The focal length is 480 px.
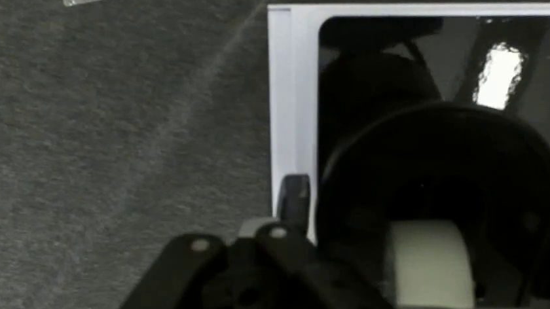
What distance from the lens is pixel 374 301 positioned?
0.290 ft

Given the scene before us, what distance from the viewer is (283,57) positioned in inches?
7.09

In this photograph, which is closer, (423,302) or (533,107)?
(423,302)

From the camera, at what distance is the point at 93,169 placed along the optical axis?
21.5 cm

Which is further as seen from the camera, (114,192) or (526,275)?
(114,192)

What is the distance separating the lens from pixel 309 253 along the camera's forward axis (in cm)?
11.0

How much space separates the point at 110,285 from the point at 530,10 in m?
0.212

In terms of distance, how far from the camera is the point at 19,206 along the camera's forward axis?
222 mm

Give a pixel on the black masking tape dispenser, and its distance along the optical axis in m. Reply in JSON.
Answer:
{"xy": [443, 162], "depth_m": 0.132}

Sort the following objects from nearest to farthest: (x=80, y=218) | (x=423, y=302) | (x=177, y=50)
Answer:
(x=423, y=302), (x=177, y=50), (x=80, y=218)

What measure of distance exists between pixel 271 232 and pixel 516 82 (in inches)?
4.41

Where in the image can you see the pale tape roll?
(432, 268)

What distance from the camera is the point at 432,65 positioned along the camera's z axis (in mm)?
171

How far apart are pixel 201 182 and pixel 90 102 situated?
56mm

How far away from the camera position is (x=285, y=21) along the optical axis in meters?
0.177

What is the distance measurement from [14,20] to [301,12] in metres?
0.114

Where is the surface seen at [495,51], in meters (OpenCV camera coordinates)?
(0.080, -0.038, 0.168)

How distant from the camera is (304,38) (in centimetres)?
17.6

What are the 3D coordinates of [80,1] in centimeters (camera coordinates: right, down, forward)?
(-7.5, -6.0, 19.5)
